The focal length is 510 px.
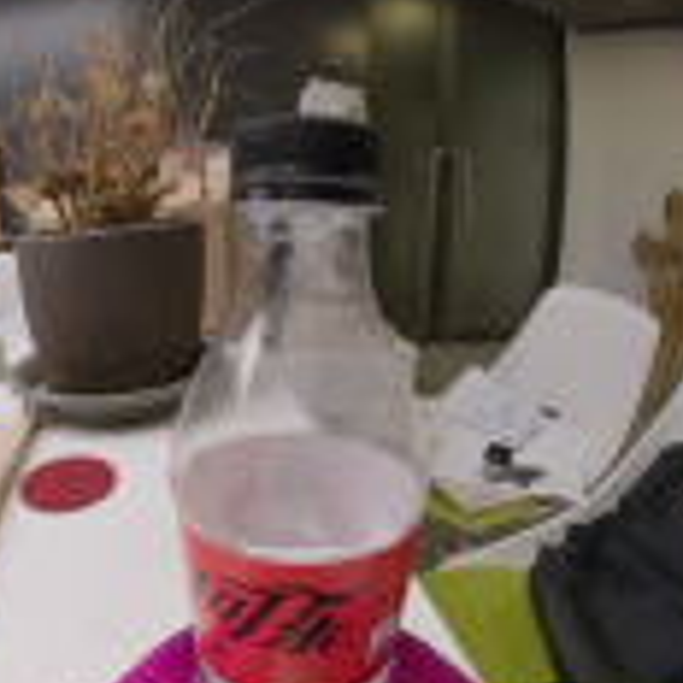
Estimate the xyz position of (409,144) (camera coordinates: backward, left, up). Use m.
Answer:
(-3.118, -0.445, 1.277)

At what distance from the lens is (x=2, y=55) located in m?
1.862

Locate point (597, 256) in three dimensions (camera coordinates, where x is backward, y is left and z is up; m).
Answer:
(-3.556, -1.953, 0.718)

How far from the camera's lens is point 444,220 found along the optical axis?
10.998ft

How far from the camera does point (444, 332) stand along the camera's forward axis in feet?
11.732

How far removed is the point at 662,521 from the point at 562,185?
11.920 feet

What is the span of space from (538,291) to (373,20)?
232.7cm

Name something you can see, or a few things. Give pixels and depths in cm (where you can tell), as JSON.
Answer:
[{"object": "red label", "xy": [297, 538]}, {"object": "white table", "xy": [50, 585], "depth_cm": 26.5}, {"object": "clear plastic bottle", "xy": [297, 479]}, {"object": "dark cap", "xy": [320, 161]}, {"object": "green mat", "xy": [532, 638], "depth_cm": 58.4}, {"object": "potted plant", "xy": [120, 273], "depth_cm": 47.2}]

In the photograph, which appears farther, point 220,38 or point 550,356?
point 220,38

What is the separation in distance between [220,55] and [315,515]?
2.896m

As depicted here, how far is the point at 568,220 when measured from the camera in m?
3.757

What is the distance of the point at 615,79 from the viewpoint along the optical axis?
2980mm

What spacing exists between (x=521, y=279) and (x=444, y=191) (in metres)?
0.946

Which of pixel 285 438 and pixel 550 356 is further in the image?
pixel 550 356

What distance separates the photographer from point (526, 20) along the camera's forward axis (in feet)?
10.211

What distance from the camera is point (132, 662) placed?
22.0 cm

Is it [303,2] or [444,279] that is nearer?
[303,2]

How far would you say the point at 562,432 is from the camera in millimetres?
1094
